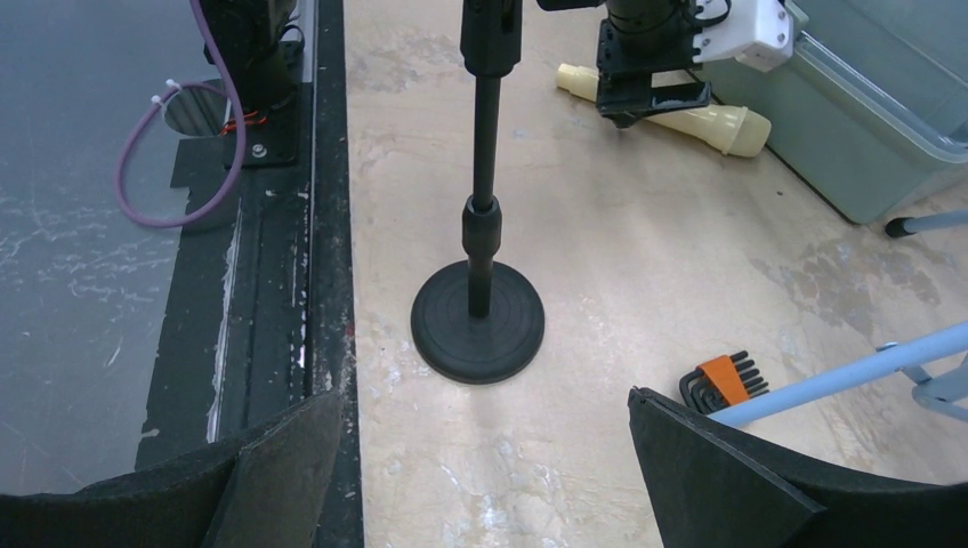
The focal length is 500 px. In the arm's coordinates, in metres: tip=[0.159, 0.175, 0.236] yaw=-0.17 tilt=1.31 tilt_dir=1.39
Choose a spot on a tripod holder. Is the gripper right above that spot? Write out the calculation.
Tripod holder: pixel (478, 311)
Spot straight below the gripper: (471, 514)
Gap right in the image ≈ 0.004 m
Gap up in the image ≈ 0.142 m
Image right, in the arm's axes = (cos(yaw), sin(yaw)) = (cos(-0.17), sin(-0.17)) = (0.986, -0.169)
Image up, in the arm's axes = (-sin(yaw), cos(yaw)) = (0.169, 0.986)
Move = gap right * image right + gap up * image up = 0.004 * (0.986, -0.169) + 0.142 * (0.169, 0.986) = (0.028, 0.139) m
Goal = tip + move = (0.159, 0.175) + (0.028, 0.139) = (0.187, 0.314) m
Distance to move = sqrt(0.028^2 + 0.139^2) = 0.142 m
Lined up (within 0.02 m)? 0.142 >= 0.02, so no
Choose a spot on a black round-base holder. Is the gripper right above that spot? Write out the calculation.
Black round-base holder: pixel (475, 348)
Spot straight below the gripper: (471, 514)
Gap right in the image ≈ 0.001 m
Gap up in the image ≈ 0.117 m
Image right, in the arm's axes = (cos(yaw), sin(yaw)) = (cos(-0.17), sin(-0.17)) = (0.986, -0.169)
Image up, in the arm's axes = (-sin(yaw), cos(yaw)) = (0.169, 0.986)
Move = gap right * image right + gap up * image up = 0.001 * (0.986, -0.169) + 0.117 * (0.169, 0.986) = (0.021, 0.115) m
Goal = tip + move = (0.159, 0.175) + (0.021, 0.115) = (0.180, 0.290) m
Distance to move = sqrt(0.021^2 + 0.115^2) = 0.117 m
Lined up (within 0.02 m)? 0.117 >= 0.02, so no
